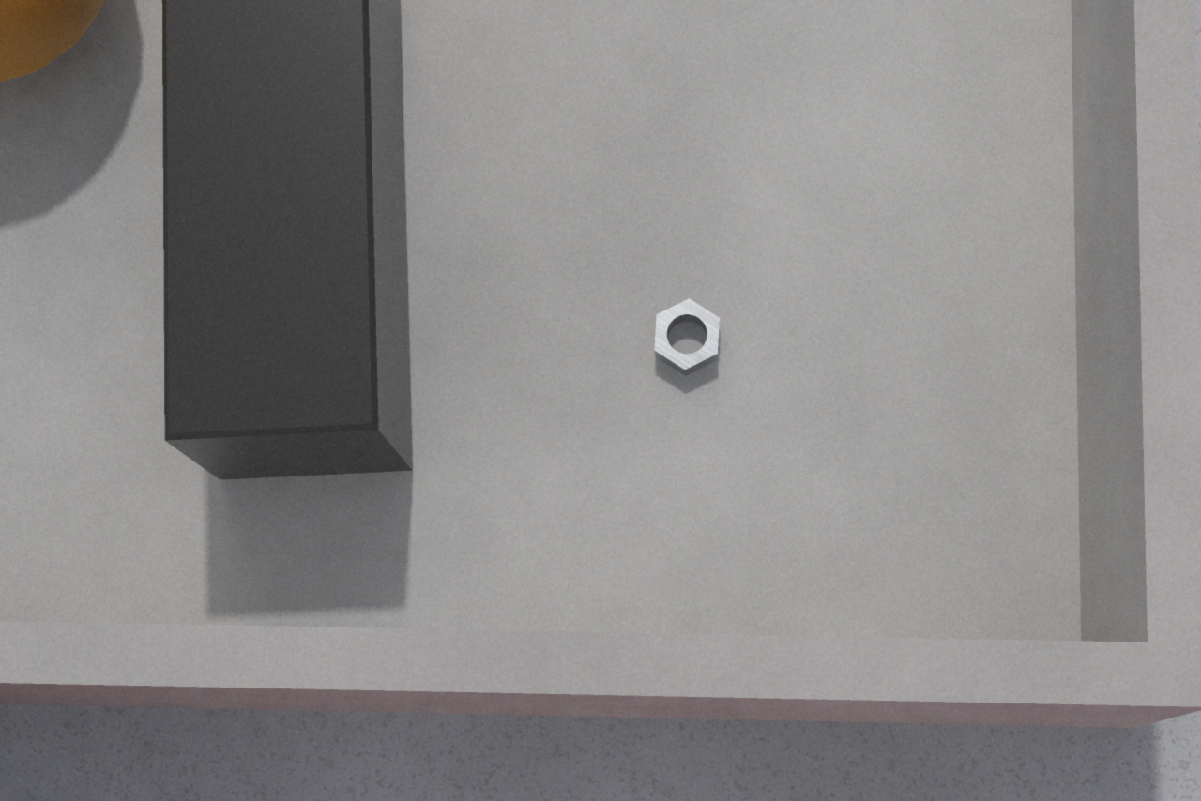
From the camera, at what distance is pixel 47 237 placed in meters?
0.485

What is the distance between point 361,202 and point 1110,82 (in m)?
0.142

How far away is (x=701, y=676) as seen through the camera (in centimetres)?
39.0

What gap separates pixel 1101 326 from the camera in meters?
0.439

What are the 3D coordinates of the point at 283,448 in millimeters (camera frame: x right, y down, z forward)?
(-60, 9, 439)

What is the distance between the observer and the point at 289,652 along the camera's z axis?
394 mm

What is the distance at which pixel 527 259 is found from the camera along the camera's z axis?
479 mm

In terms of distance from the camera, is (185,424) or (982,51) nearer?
(185,424)

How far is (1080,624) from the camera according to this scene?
1.507 feet

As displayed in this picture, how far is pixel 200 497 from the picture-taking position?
473 millimetres

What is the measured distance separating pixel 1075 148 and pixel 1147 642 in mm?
127

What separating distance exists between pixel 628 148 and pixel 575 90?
0.017 meters

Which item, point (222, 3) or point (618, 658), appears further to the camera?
point (222, 3)

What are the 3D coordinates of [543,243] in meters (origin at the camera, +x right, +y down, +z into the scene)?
(-0.012, -0.033, 0.480)

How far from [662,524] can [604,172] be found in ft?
0.247

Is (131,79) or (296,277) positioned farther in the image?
(131,79)

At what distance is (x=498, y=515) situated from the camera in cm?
46.9
